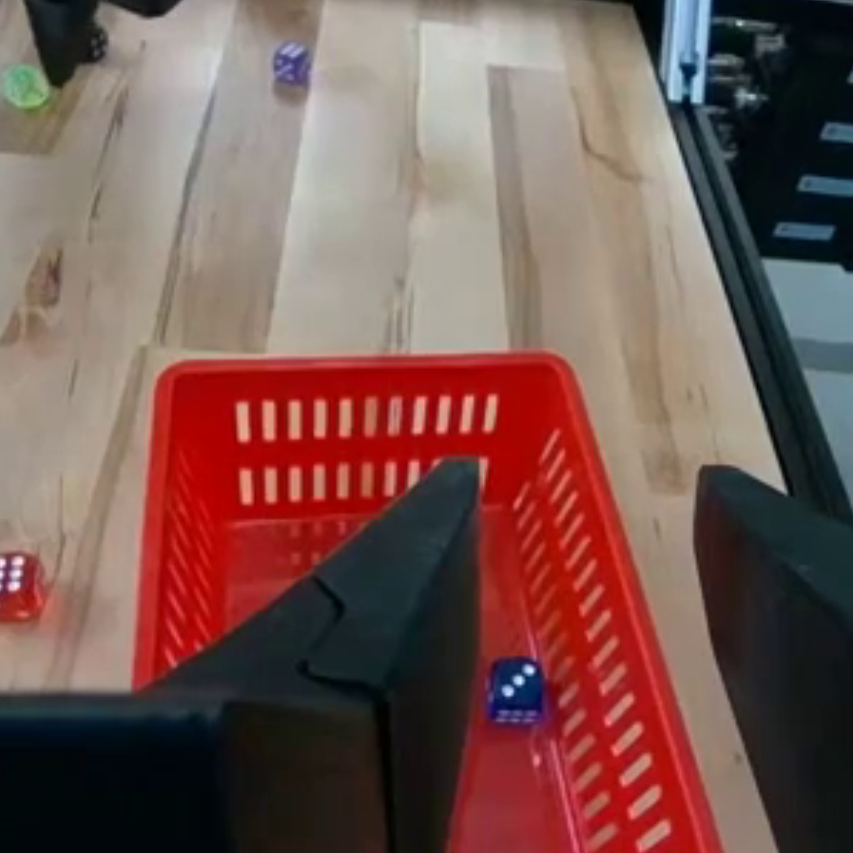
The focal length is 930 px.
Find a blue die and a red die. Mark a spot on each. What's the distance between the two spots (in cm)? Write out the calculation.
Blue die: at (517, 688), depth ≈ 24.4 cm
Red die: at (15, 583), depth ≈ 24.4 cm
Difference across the image ≈ 13.6 cm
Depth difference = 24.4 − 24.4 = 0.0 cm
Straight-line distance = √(difference across the image² + depth difference²) = √(13.6² + 0.0²) = 13.6 cm
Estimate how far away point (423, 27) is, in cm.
51.2
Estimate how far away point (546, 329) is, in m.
0.361
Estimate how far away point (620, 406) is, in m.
0.340
